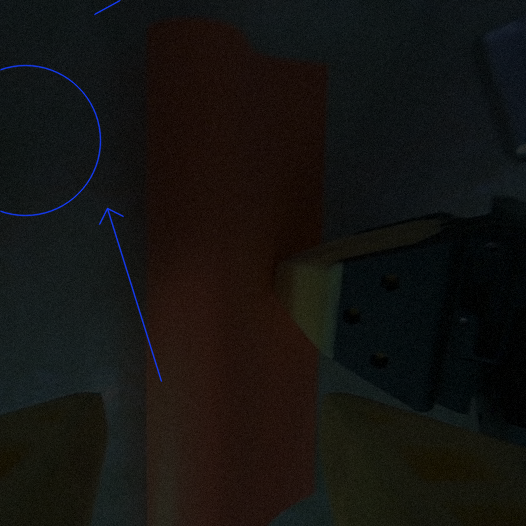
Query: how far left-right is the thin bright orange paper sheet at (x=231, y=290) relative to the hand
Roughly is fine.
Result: Maybe 7 mm to the right.
